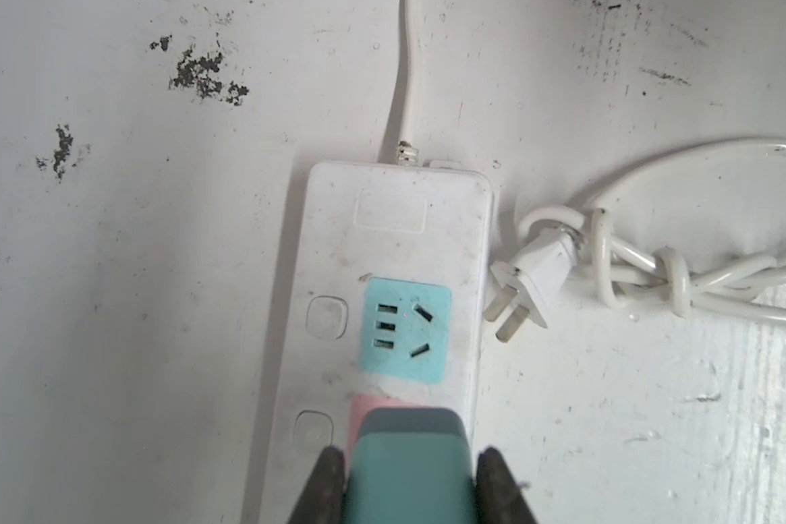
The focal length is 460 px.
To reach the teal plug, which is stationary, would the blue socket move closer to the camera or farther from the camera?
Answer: closer
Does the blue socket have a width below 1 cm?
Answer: no
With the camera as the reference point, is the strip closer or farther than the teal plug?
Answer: farther
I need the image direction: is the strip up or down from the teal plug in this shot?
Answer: up
